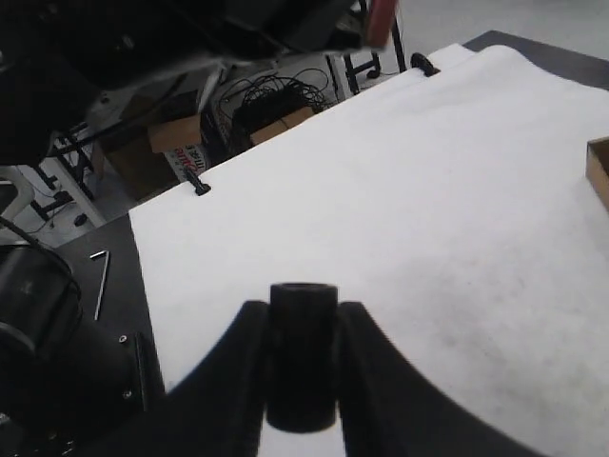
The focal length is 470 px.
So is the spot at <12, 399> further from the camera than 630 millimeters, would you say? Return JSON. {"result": false}
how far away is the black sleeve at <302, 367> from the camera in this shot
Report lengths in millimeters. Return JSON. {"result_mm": 107}
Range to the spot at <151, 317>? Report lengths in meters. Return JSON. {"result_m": 0.514}
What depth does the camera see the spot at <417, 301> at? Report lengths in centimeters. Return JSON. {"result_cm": 42.3}
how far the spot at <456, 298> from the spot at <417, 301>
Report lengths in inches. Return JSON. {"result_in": 1.3}
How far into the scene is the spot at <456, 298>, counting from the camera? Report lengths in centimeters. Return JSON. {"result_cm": 41.3}
